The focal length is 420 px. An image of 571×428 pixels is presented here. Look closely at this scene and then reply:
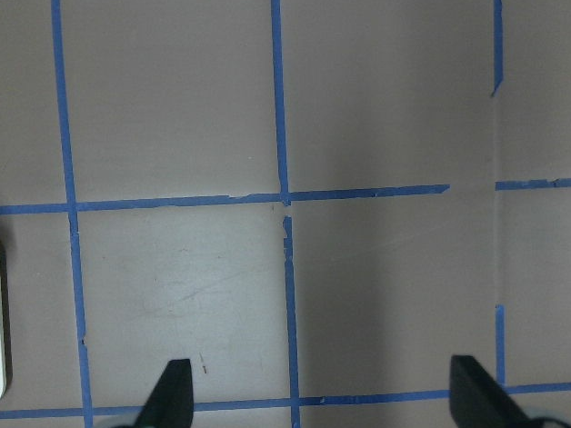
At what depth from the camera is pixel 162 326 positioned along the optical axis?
483 millimetres

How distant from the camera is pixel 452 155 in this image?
0.472 m

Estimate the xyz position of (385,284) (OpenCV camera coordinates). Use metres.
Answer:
(0.114, 0.081, 0.481)

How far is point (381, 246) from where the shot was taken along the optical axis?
47.8 centimetres

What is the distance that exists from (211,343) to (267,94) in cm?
29.0

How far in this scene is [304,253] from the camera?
18.83 inches

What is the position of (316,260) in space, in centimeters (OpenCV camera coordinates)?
(3.6, 5.3, 47.9)

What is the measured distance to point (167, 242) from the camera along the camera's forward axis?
47.7 cm

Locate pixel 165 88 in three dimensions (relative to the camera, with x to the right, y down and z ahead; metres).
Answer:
(-0.132, -0.138, 0.466)

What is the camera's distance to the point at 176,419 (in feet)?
0.411

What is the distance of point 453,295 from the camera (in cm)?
48.2

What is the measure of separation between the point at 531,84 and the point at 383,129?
17.2 centimetres

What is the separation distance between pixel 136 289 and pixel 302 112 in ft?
0.898

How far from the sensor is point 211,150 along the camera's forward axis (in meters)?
0.470

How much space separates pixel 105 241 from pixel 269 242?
0.605 feet

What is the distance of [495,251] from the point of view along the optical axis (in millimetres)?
480

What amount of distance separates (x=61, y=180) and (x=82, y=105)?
0.086 m

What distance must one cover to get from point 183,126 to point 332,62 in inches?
7.06
